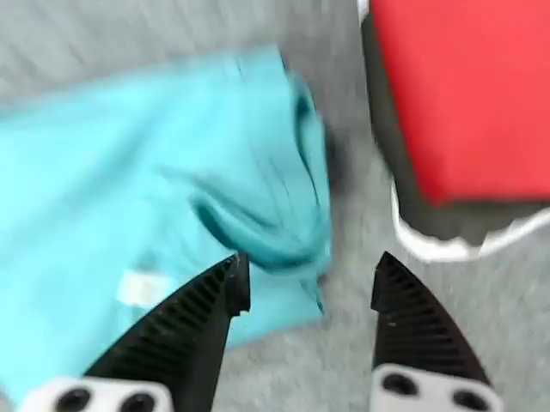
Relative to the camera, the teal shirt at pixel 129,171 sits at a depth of 0.198 m.
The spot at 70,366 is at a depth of 0.208 m.
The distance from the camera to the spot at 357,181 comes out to 0.222 m.
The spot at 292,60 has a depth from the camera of 0.203 m.
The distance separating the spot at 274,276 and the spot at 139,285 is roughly 0.073 m.
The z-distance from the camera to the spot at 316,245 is 0.221 m.
